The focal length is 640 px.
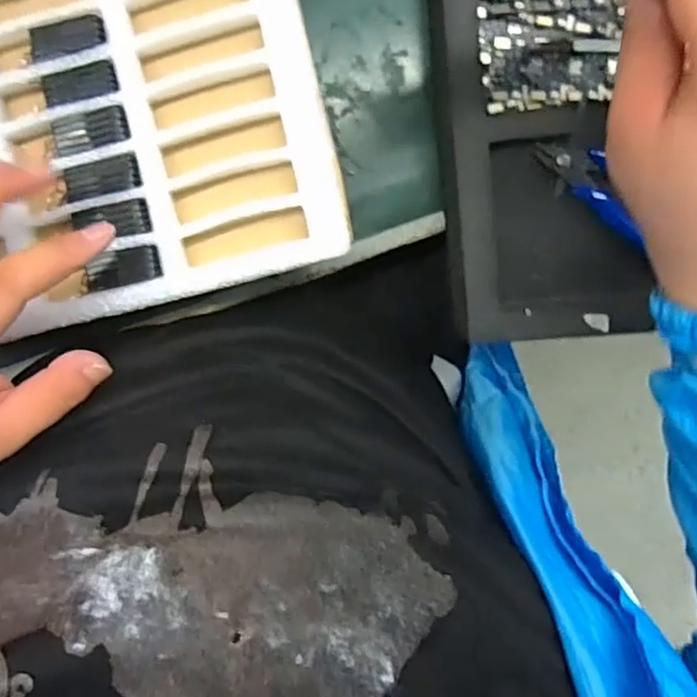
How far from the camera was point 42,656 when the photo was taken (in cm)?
20.6

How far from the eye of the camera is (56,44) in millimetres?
293

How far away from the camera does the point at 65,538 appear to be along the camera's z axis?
25.2cm

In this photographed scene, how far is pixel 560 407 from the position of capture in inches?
45.52

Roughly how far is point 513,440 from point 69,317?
11.21 inches

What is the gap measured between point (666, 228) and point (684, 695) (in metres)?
0.17

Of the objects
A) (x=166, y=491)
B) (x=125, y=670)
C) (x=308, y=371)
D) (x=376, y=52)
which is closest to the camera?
(x=125, y=670)

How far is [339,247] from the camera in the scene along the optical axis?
0.32 meters

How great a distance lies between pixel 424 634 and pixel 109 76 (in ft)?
0.93

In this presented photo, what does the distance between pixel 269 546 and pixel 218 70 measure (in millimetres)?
227

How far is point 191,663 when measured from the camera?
215mm

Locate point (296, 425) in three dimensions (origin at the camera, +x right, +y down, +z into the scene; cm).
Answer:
(-3.0, 3.5, 31.8)

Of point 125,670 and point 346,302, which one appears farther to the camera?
point 346,302

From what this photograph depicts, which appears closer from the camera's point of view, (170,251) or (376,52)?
(170,251)

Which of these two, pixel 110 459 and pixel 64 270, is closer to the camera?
pixel 64 270

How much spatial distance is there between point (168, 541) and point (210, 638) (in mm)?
44

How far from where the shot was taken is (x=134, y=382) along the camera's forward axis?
330 millimetres

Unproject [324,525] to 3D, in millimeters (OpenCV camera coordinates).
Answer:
(-15, 69, 272)

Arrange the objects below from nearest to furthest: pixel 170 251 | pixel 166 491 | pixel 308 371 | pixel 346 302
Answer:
pixel 166 491 → pixel 170 251 → pixel 308 371 → pixel 346 302

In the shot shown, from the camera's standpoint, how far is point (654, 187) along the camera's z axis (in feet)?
0.95

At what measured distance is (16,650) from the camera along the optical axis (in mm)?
203

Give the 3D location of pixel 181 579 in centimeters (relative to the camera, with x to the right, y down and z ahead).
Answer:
(-6.6, 8.4, 24.3)

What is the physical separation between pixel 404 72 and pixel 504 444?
241 millimetres
